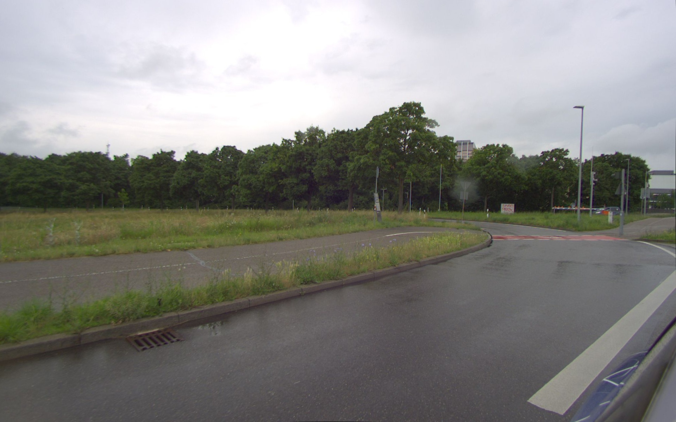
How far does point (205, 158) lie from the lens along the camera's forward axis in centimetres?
6840

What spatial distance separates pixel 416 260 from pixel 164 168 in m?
81.0

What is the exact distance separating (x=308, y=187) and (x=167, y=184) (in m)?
43.3

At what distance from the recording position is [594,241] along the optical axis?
49.8 feet

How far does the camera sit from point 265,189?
5182 centimetres

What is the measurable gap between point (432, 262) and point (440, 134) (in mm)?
21713

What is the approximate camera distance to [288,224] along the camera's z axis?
15.6 metres

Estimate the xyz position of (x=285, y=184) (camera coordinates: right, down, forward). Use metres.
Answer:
(-7.15, -3.27, 51.60)

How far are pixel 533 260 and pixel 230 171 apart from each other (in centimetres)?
6255

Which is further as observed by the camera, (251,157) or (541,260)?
(251,157)

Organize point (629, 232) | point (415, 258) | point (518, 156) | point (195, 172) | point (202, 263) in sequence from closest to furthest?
point (202, 263) → point (415, 258) → point (629, 232) → point (518, 156) → point (195, 172)

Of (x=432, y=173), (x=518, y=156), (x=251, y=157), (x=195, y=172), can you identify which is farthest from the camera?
(x=195, y=172)

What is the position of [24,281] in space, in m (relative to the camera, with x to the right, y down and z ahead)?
(-4.58, 1.07, 5.19)

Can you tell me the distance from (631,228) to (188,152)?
7470 cm

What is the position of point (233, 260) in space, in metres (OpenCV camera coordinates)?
(-2.16, 1.11, 7.51)

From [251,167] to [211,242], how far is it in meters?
49.5

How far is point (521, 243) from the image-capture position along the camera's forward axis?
47.3 feet

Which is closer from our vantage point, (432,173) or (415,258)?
(415,258)

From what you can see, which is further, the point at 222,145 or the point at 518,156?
the point at 222,145

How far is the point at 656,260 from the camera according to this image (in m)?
9.74

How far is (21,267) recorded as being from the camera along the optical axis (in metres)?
5.96

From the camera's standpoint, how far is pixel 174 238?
10317mm

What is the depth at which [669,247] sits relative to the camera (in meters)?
12.6
